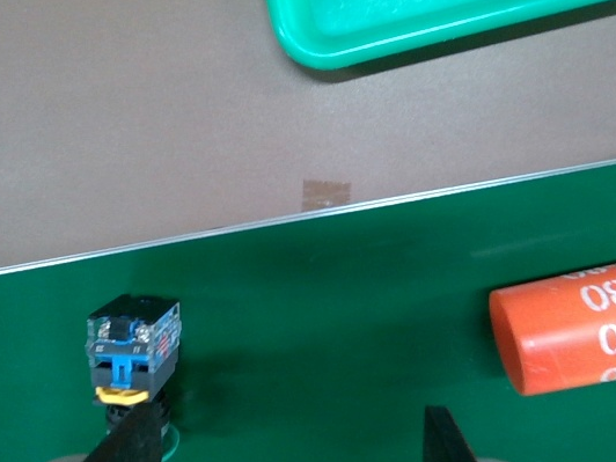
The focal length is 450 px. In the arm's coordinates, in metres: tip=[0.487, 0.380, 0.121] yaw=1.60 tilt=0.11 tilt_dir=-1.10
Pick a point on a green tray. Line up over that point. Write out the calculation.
Green tray: at (335, 21)
Going straight down, the gripper lands at: (313, 357)
Offset right in the picture ≈ 0.008 m
Offset up in the picture ≈ 0.176 m
Picture right, in the arm's axes = (cos(yaw), sin(yaw)) = (cos(1.60), sin(1.60)) = (-0.029, 1.000)
Picture up, in the arm's axes = (-sin(yaw), cos(yaw)) = (-1.000, -0.029)
Move = offset right × picture right + offset up × picture up = 0.008 × (-0.029, 1.000) + 0.176 × (-1.000, -0.029) = (-0.176, 0.003) m
Target = tip + move = (0.487, 0.380) + (-0.176, 0.003) = (0.311, 0.383) m
Length of the move = √((-0.176)² + 0.003²) = 0.176 m
Already lined up (within 0.02 m)? 0.176 ≥ 0.02, so no
